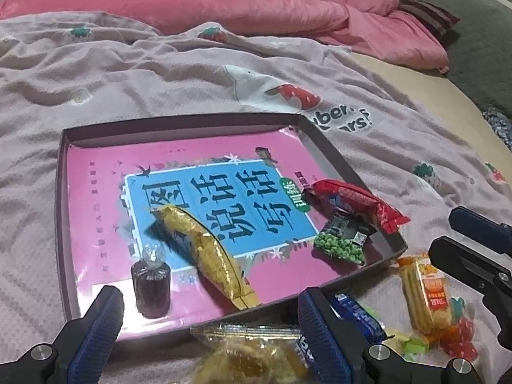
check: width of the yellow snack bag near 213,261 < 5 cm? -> yes
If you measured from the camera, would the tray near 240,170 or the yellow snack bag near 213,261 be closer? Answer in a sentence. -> Pretty sure it's the yellow snack bag.
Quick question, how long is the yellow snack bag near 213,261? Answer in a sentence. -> My estimate is 10.2 cm.
